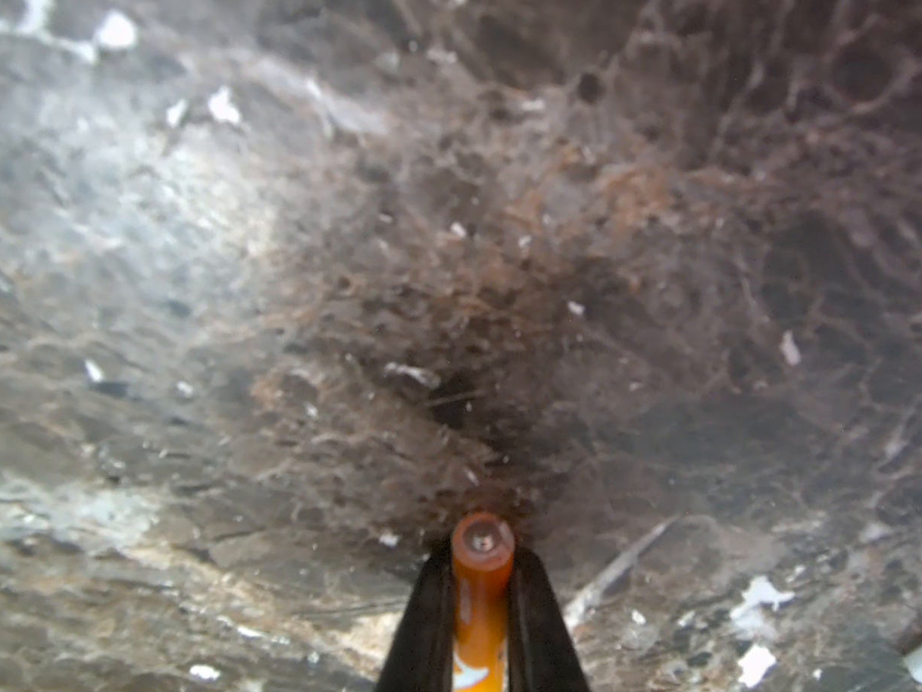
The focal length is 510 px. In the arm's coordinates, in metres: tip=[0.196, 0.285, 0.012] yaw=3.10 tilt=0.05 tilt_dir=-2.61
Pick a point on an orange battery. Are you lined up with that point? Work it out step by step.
Orange battery: pixel (479, 638)
Going straight down, the gripper lands at: (470, 580)
Error right in the image ≈ 0.001 m
Error up in the image ≈ -0.002 m
Image right, in the arm's axes = (cos(yaw), sin(yaw)) = (cos(3.10), sin(3.10)) = (-0.999, 0.042)
Image up, in the arm's axes = (-sin(yaw), cos(yaw)) = (-0.042, -0.999)
Move = error right × image right + error up × image up = 0.001 × (-0.999, 0.042) + (-0.002) × (-0.042, -0.999) = (-0.001, 0.002) m
New position = tip + move = (0.196, 0.285) + (-0.001, 0.002) = (0.195, 0.287) m
Length of the move = √((-0.001)² + 0.002²) = 0.002 m
Lined up (within 0.02 m)? 0.002 < 0.02, so yes
